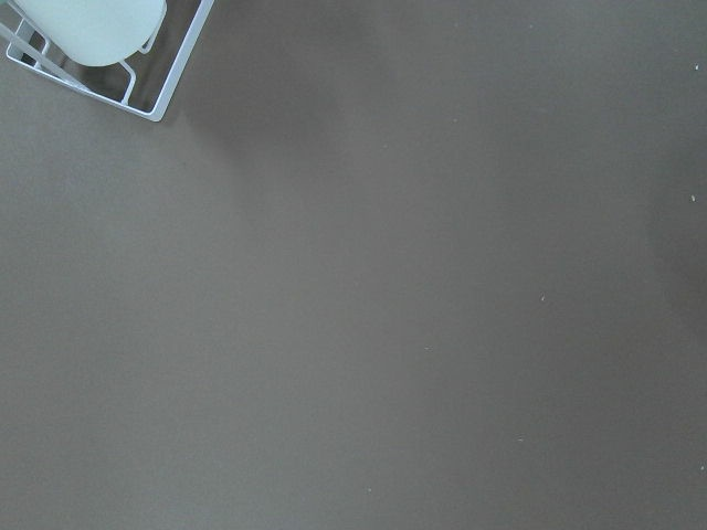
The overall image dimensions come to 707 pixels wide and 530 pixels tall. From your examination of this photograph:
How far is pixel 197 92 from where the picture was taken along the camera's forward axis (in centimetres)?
39.7

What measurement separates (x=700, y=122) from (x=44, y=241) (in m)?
0.498

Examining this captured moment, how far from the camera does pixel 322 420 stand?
37.1 centimetres

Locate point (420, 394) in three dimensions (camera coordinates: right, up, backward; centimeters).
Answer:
(4.7, -9.1, -36.8)

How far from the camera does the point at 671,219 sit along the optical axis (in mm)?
367

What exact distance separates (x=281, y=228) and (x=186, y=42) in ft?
0.534

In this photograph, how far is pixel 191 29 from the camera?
39.6cm

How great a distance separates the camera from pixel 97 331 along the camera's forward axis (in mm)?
387

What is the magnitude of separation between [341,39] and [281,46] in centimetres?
4.7

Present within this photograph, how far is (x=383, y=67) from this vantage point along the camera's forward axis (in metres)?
0.390

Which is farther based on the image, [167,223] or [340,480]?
[167,223]

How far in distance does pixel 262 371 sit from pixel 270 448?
0.182ft

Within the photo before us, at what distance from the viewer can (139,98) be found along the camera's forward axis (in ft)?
1.309

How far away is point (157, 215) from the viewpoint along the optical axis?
0.391 metres

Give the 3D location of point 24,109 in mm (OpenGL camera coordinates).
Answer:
(-261, 125, -405)

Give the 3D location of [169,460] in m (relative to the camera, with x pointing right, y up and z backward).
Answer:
(-0.135, -0.141, -0.375)

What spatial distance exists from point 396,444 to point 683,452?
198 mm

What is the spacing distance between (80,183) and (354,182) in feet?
0.697

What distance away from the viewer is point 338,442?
0.369 metres
